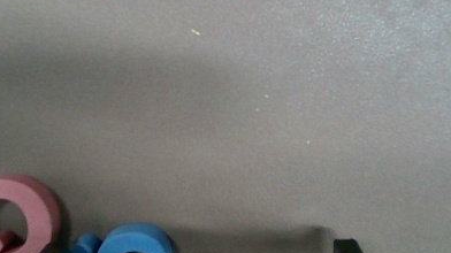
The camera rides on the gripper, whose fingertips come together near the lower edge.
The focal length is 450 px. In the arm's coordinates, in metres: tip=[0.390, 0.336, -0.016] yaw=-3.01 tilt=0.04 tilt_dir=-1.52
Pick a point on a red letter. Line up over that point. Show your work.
Red letter: at (1, 223)
Spot straight below the gripper: (203, 246)
Gap right in the image ≈ -0.069 m
Gap up in the image ≈ 0.014 m
Image right, in the arm's axes = (cos(yaw), sin(yaw)) = (cos(-3.01), sin(-3.01)) = (-0.991, -0.131)
Image up, in the arm's axes = (-sin(yaw), cos(yaw)) = (0.131, -0.991)
Move = gap right · image right + gap up · image up = -0.069 · (-0.991, -0.131) + 0.014 · (0.131, -0.991) = (0.070, -0.005) m
New position = tip + move = (0.390, 0.336) + (0.070, -0.005) = (0.460, 0.331) m
Length of the move = √(0.070² + (-0.005)²) = 0.070 m
Lined up before the move (within 0.02 m)? 0.070 ≥ 0.02, so no
